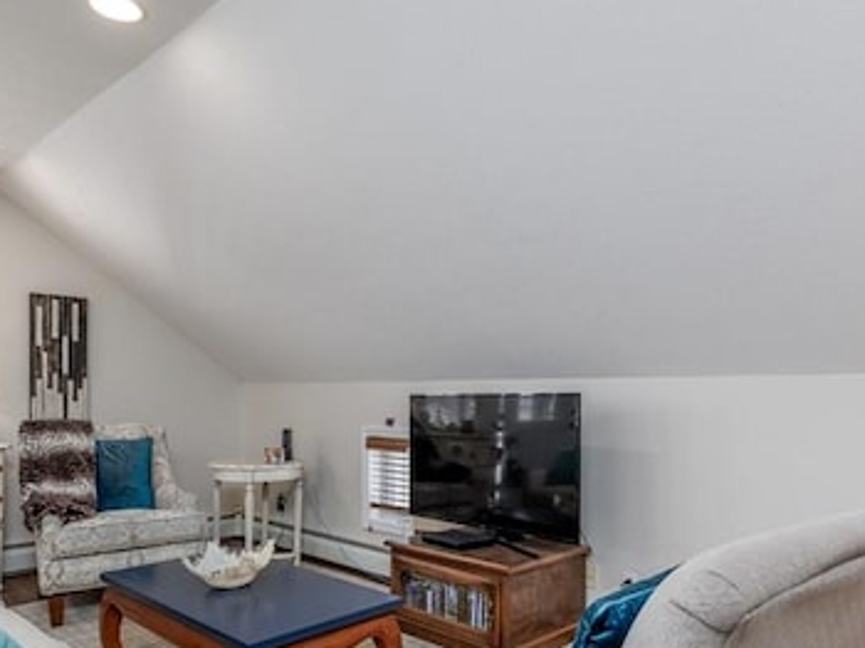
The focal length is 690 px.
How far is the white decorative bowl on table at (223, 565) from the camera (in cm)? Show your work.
Edges: (182, 559), (275, 555)
Physical size ≈ 37.4 cm
Size in pixels = √((275 - 182)² + (559 - 555)²) = 93 px
Distance from the camera = focal length · physical size / size in pixels = 690 · 37.4 / 93 = 277.5 cm
